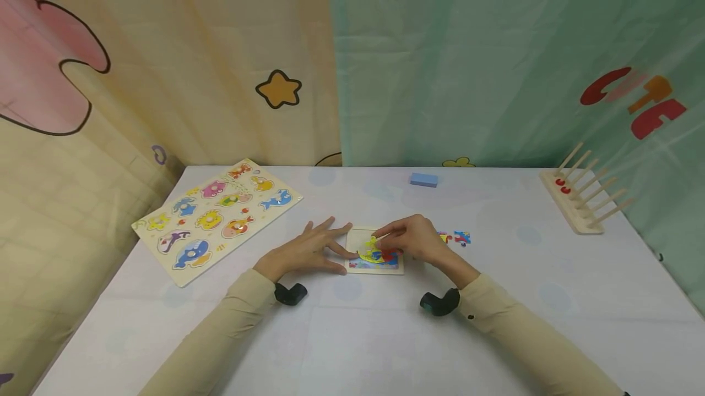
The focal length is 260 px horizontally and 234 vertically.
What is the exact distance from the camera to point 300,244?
0.43 metres

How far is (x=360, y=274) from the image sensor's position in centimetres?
46.7

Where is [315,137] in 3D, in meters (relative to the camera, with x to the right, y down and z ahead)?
(-0.094, -0.161, 0.606)

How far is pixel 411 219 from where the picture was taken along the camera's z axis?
43.0 cm

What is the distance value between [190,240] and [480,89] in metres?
0.66

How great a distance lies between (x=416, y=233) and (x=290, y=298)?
23.7 cm

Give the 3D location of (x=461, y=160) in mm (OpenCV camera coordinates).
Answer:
(271, -106, 649)

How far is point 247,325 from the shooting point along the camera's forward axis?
14.19 inches

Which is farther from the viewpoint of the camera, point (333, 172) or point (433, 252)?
point (333, 172)

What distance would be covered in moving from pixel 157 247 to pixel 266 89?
0.41 m

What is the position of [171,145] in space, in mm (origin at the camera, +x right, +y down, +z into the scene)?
(-444, -143, 619)

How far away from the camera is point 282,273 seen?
1.302 feet

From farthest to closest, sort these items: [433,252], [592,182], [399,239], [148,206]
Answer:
[148,206] → [592,182] → [399,239] → [433,252]

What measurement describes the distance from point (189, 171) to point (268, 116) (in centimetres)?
27.1

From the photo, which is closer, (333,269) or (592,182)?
(333,269)

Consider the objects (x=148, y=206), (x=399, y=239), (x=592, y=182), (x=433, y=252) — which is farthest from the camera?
(x=148, y=206)

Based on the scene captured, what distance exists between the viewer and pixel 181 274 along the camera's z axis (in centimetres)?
47.2

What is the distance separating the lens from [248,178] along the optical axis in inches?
24.69

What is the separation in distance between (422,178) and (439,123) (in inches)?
5.57

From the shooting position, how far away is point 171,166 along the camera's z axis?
70.0 cm

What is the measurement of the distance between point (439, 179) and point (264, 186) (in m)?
0.41

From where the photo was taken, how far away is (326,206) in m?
0.57
